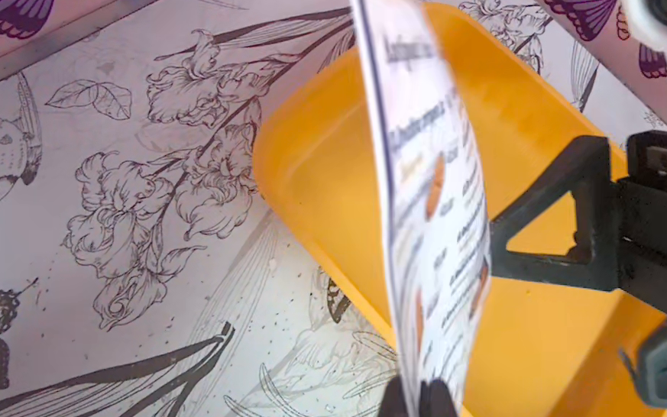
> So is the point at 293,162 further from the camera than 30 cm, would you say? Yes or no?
yes
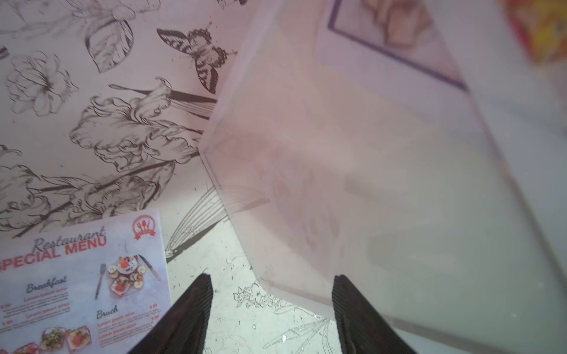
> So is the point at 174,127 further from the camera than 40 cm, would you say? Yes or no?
no
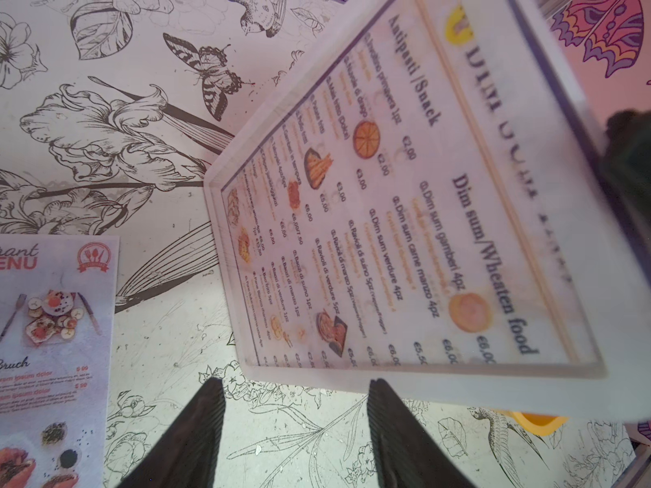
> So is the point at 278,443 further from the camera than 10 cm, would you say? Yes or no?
yes
